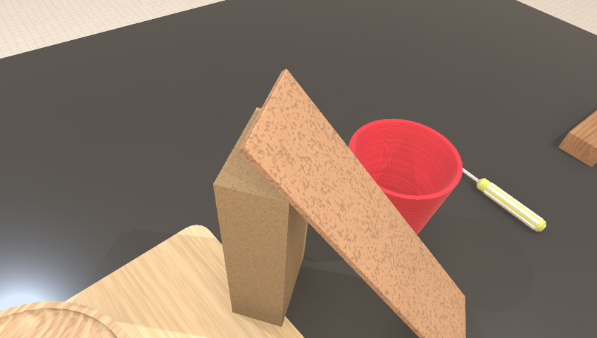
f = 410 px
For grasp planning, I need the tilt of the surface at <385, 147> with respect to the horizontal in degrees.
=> 82 deg.
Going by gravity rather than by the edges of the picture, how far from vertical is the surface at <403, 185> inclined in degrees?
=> 8 deg.
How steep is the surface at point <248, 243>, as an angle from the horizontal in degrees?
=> 90 deg.
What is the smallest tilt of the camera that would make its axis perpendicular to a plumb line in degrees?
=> 47 deg.
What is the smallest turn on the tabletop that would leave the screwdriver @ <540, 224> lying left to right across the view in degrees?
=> 52 deg.
